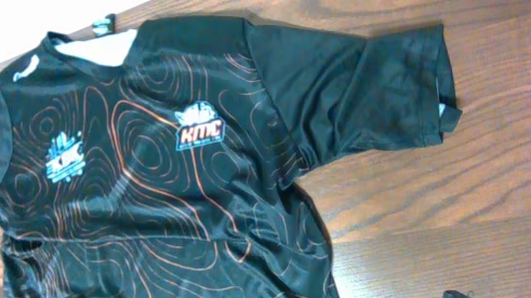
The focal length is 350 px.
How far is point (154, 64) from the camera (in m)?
0.458
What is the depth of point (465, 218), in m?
0.352
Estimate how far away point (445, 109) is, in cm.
34.7
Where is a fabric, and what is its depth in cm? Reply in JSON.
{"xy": [150, 208], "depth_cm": 46.3}
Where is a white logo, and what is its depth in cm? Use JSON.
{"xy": [21, 75], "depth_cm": 52.6}
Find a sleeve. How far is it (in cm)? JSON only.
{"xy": [362, 91], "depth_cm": 37.1}
